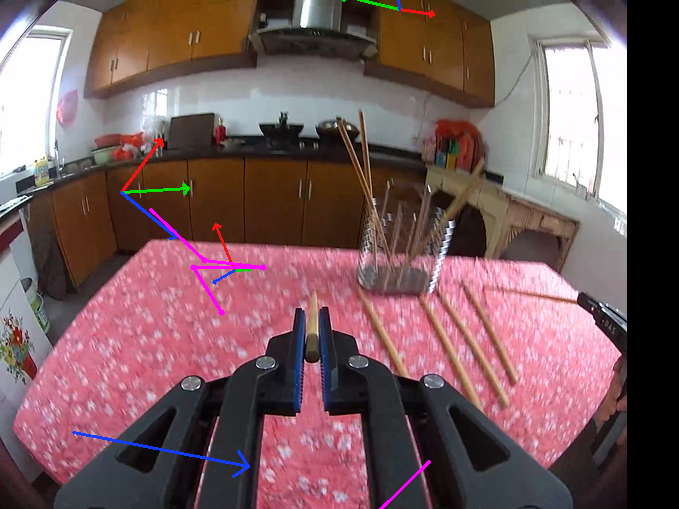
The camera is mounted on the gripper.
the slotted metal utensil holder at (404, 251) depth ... 0.4 meters
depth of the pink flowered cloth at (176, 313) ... 0.3 meters
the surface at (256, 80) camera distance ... 1.5 meters
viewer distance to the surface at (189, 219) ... 1.5 meters
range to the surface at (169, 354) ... 0.2 meters
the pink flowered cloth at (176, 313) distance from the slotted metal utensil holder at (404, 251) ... 0.3 meters
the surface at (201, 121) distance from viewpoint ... 1.6 meters
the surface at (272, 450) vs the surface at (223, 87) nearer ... The surface at (272, 450)
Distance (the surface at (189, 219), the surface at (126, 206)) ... 0.6 meters
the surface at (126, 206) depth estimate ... 1.4 meters
